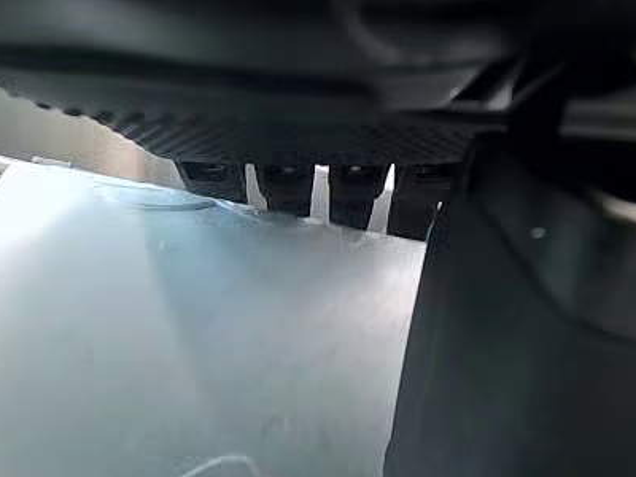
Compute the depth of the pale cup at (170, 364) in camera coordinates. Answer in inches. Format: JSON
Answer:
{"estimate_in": 3.0}
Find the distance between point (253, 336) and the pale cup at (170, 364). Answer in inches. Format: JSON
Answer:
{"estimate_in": 0.6}
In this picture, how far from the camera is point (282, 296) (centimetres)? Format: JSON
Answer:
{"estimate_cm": 8.4}
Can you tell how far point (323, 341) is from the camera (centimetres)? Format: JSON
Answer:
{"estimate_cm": 8.2}
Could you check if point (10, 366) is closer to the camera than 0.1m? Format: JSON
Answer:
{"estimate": true}
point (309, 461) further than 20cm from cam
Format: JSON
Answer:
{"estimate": false}
